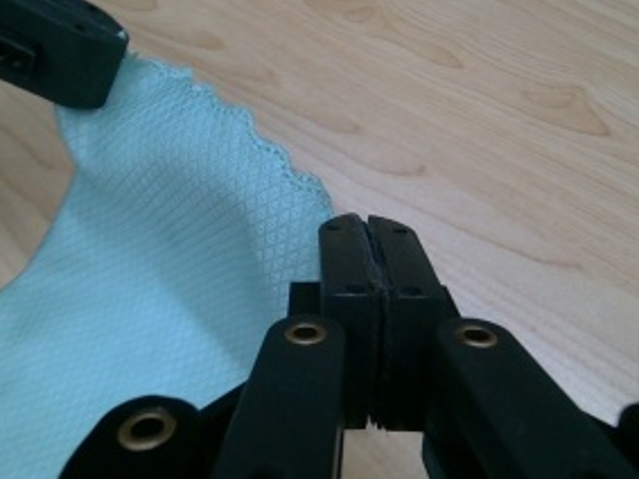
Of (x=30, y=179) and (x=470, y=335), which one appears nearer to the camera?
(x=470, y=335)

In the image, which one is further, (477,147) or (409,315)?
(477,147)

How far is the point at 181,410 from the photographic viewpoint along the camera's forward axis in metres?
0.060

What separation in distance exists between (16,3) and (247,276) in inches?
3.42

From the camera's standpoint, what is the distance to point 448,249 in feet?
0.574

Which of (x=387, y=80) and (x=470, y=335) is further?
(x=387, y=80)

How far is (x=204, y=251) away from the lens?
142 mm

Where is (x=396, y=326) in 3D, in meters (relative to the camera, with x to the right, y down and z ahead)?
(0.012, 0.014, 0.078)

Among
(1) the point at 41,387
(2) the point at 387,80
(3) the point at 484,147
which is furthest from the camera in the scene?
(2) the point at 387,80

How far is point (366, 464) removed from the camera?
142 mm

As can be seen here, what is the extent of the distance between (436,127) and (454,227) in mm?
48

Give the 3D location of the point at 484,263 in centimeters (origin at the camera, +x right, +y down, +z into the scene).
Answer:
(5.8, 0.8, 17.2)

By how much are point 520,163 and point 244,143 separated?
11.7cm

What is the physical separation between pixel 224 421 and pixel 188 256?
0.092 m

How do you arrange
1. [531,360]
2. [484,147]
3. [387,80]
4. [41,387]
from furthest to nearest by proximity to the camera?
[387,80]
[484,147]
[41,387]
[531,360]

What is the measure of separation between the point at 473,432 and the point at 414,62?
0.194m

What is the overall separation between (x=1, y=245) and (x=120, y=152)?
8.9 centimetres

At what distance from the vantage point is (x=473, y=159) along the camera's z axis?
0.193 metres

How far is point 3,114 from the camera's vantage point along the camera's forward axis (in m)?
0.222

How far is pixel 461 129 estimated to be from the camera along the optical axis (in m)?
0.201

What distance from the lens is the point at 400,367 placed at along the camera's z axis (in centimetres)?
7.9

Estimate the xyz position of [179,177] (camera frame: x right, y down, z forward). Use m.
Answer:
(-0.037, -0.016, 0.130)

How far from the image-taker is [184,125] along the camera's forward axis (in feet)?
0.416
